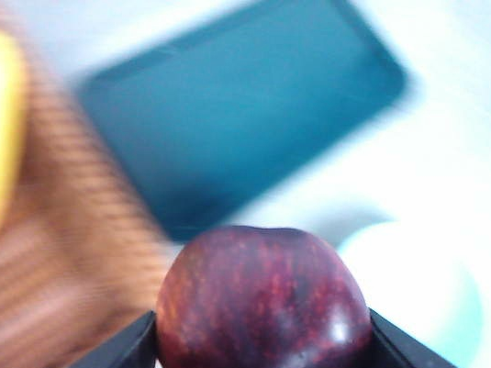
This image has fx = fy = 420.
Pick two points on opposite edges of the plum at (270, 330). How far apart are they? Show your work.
True size ≈ 5.3 cm
Endpoints: (158, 330), (371, 330)
Size in the image = 371 - 158 = 213 px
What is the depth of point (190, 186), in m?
0.322
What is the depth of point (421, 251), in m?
0.349
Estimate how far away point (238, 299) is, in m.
0.094
